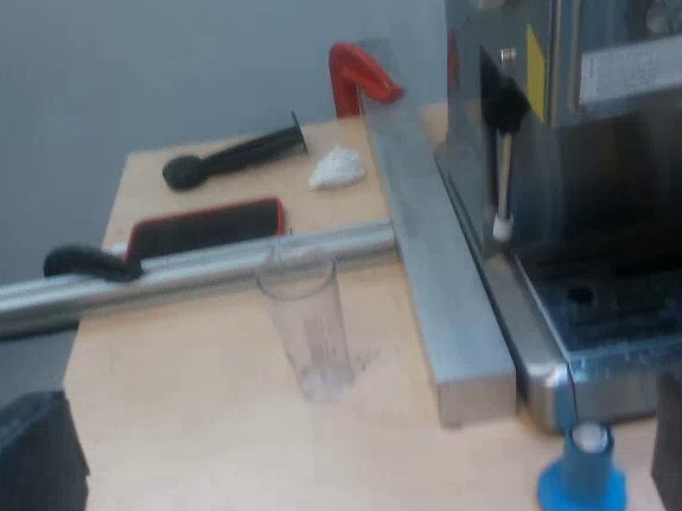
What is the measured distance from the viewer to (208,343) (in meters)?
0.574

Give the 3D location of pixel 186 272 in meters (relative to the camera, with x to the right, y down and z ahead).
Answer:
(-0.130, 0.014, 0.606)

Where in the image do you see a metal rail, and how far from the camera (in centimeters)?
(190,275), 60.4 centimeters

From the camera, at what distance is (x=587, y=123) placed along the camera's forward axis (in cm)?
47.5

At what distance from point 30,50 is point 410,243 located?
0.851 m

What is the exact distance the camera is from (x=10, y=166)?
4.149ft

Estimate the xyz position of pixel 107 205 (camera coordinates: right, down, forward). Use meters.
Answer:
(-0.426, -0.091, 1.320)

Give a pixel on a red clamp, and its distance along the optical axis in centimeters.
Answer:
(357,76), 80.5 centimeters

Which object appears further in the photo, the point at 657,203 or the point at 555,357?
the point at 657,203

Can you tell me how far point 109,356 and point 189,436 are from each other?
4.65 inches

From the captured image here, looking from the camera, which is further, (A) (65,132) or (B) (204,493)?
(A) (65,132)

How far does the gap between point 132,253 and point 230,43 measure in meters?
0.594

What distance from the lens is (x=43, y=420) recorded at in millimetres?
103

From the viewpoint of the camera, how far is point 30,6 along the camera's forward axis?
3.593 ft

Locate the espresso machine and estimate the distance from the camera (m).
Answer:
[582,107], 0.333 m

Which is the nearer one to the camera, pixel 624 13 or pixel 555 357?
pixel 624 13

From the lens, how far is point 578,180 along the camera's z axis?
19.56 inches

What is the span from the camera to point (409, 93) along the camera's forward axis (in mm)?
763

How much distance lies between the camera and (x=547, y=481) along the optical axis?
1.390 ft

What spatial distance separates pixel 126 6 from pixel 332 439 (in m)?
0.856
